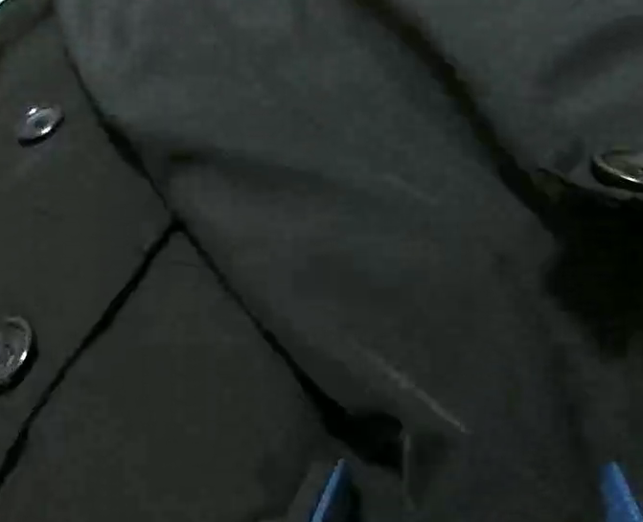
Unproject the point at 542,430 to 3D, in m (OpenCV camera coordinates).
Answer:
(0.042, 0.033, 0.104)

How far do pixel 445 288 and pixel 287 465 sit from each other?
5.2cm

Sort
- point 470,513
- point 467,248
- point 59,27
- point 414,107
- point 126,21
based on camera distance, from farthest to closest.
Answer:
point 59,27 > point 126,21 > point 414,107 > point 467,248 > point 470,513

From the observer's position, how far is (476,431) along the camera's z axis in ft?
0.348

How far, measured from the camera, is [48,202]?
19.9 cm

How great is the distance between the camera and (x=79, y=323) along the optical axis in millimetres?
157

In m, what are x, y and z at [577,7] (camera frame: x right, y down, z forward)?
(0.105, -0.115, 0.226)

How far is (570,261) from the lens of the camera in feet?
0.418

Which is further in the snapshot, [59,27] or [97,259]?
[59,27]

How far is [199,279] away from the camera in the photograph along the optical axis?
15.9cm

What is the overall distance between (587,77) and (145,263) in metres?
0.161

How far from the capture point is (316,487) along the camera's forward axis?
0.104 m

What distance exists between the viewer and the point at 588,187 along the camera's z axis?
114mm

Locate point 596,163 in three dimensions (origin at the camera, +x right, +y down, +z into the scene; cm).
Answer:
(5.8, -2.2, 11.7)

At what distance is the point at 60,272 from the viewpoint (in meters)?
0.173

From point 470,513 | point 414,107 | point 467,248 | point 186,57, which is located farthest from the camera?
point 186,57

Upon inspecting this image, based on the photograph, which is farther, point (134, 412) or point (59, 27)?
point (59, 27)

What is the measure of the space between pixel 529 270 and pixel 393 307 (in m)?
0.033

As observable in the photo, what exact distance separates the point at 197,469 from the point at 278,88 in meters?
0.136

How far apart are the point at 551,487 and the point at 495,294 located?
4.4 cm

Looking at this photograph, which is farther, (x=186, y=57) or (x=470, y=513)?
(x=186, y=57)

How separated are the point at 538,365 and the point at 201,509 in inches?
3.05

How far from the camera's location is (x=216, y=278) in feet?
0.519
